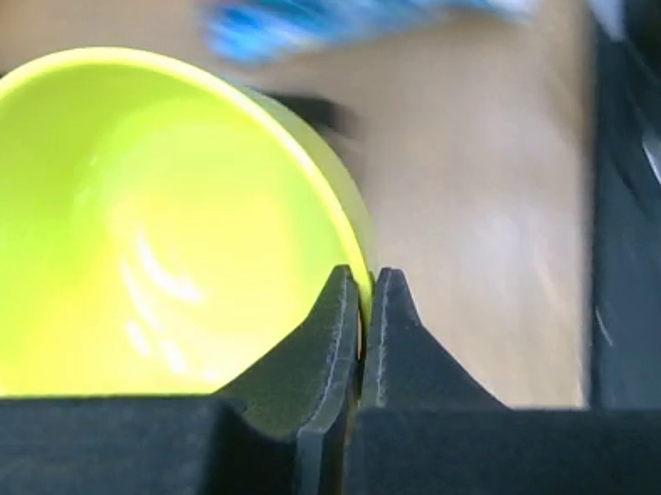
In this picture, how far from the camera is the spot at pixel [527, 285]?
40.4 cm

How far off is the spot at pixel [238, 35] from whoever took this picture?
41.6 cm

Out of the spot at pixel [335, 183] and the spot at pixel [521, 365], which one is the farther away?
the spot at pixel [521, 365]

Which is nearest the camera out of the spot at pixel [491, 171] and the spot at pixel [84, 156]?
the spot at pixel [84, 156]

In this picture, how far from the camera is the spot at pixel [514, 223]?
41.1 cm

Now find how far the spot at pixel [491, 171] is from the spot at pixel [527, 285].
7.7 cm

